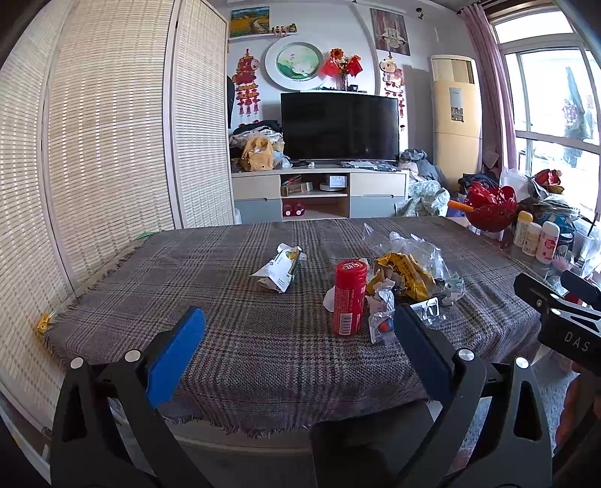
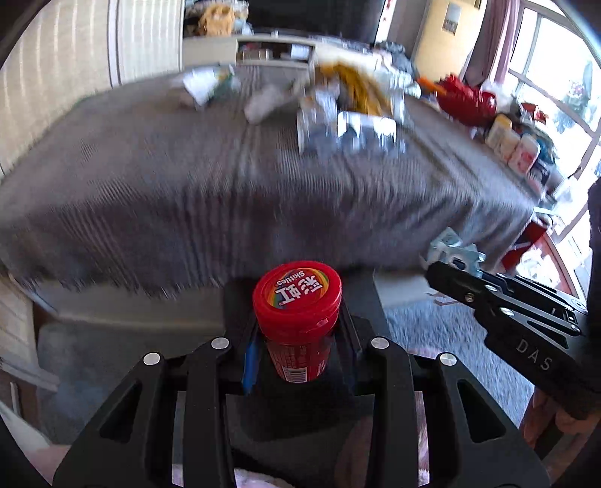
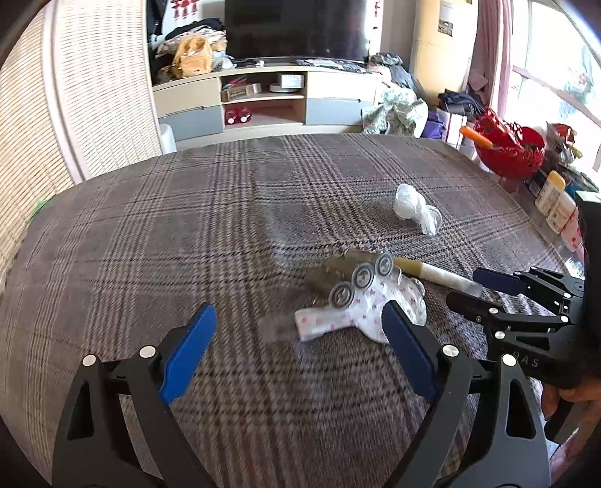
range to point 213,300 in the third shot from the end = 330 mm
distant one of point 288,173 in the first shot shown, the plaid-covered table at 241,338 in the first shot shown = point 288,173 in the first shot shown
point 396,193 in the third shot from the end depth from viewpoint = 1645 mm
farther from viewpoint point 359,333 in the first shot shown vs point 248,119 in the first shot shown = point 248,119 in the first shot shown
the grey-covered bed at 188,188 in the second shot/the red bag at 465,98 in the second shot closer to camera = the grey-covered bed
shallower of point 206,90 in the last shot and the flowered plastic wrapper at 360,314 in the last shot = the flowered plastic wrapper at 360,314 in the last shot
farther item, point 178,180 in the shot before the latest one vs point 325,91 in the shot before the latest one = point 325,91 in the shot before the latest one
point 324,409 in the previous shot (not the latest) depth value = 186 mm
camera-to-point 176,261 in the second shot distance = 191 mm
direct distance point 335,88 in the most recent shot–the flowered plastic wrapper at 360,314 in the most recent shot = 1396 mm
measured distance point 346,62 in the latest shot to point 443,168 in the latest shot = 1456 mm
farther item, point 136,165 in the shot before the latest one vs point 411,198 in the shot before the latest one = point 411,198 in the shot before the latest one
